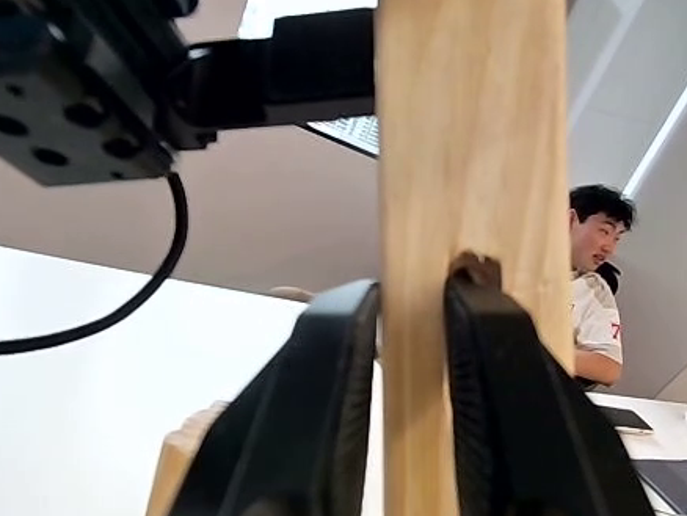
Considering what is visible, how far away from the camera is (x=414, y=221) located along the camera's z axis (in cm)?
10.0

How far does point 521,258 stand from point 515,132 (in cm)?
2.8

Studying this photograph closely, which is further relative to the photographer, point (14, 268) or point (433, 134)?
point (14, 268)

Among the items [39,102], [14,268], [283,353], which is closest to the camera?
[283,353]

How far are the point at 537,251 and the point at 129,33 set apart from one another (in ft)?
0.386

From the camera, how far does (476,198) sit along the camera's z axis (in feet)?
0.329

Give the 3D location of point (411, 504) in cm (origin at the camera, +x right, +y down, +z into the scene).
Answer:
(1.4, 5.2, 9.7)

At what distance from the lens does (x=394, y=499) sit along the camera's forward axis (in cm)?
9.9

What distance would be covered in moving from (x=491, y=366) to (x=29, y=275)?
724mm

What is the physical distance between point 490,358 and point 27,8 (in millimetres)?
115

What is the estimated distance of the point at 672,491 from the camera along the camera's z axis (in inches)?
30.73

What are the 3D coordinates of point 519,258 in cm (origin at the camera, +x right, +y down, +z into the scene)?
(3.8, 0.0, 10.0)

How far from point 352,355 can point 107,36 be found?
0.104 meters

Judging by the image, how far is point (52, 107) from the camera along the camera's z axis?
0.118 metres

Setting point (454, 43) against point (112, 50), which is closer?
point (454, 43)

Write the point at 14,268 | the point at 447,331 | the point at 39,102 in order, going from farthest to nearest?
the point at 14,268 > the point at 39,102 > the point at 447,331

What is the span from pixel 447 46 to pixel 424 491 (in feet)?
0.310

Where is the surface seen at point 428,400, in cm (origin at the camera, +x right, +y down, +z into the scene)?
(1.8, 3.0, 9.7)

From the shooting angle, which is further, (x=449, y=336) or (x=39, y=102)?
(x=39, y=102)

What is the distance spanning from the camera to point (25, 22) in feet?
0.355

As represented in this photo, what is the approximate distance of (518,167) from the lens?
0.101m

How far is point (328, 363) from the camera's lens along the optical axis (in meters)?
0.067

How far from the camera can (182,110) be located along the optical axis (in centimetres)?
14.7
